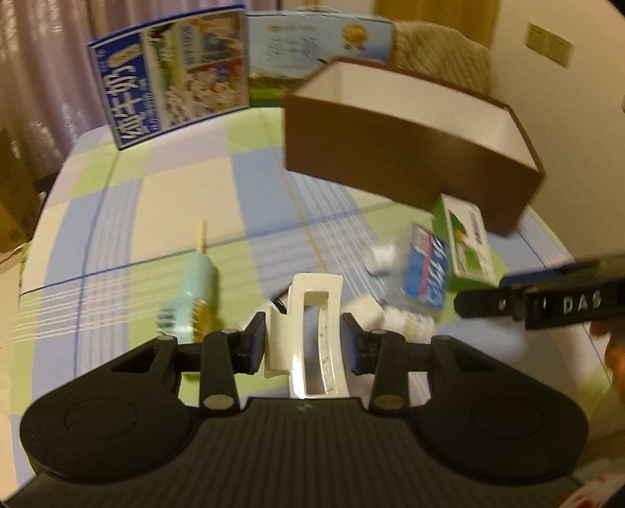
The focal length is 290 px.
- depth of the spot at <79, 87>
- 93.4 centimeters
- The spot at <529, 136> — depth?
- 68.3 centimeters
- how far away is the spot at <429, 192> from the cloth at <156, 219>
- 35.2 centimeters
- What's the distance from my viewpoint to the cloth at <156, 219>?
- 34.4 centimeters
